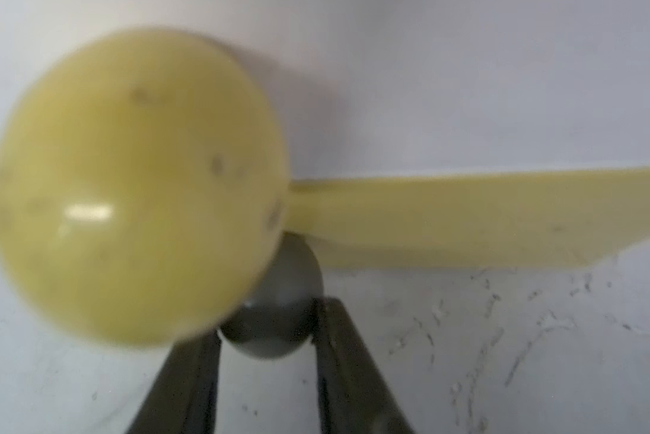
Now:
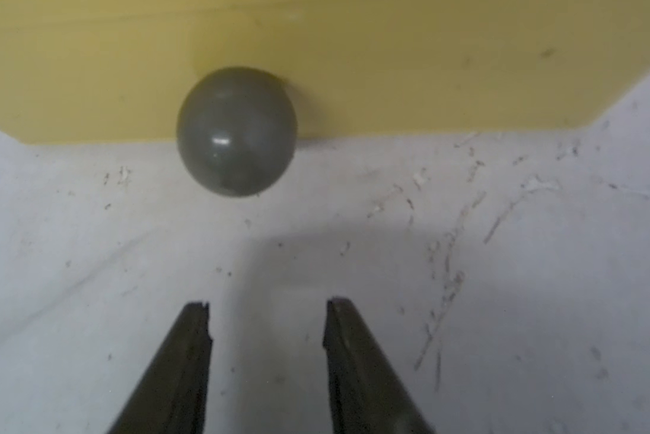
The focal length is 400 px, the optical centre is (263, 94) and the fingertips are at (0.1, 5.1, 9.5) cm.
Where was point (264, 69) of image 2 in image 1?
[289, 231]
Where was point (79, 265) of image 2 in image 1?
[105, 398]
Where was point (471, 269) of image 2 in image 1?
[493, 415]
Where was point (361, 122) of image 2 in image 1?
[380, 257]
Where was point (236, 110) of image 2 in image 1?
[267, 279]
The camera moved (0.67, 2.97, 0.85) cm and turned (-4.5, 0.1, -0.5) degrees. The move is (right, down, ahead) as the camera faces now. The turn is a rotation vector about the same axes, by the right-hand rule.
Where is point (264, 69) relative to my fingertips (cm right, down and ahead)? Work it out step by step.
In image 1: (289, 231)
Lens distortion: small, but non-square pixels can throw off triangulation
Estimated depth ~ 9.3 cm
Right of the camera = (x - centre x) * depth / focal length = (264 - 263) * 9.3 / 400 = 0.0 cm
Down from the camera = (y - centre y) * depth / focal length = (69 - 94) * 9.3 / 400 = -0.6 cm
Offset = (right, down, depth) - fingertips = (0.0, -0.6, 9.3) - (0.1, 5.1, 9.5) = (-0.1, -5.7, -0.2) cm
Between the fingers? no
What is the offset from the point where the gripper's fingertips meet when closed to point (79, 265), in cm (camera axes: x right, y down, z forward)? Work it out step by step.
In image 1: (105, 398)
Lens distortion: small, but non-square pixels can throw off triangulation
Estimated depth ~ 12.6 cm
Right of the camera ~ -5.8 cm
Down from the camera ~ 5.0 cm
Offset = (right, down, depth) - fingertips = (-5.8, 5.0, 12.6) - (0.1, 5.1, 9.5) = (-5.9, -0.1, 3.1) cm
Between the fingers? no
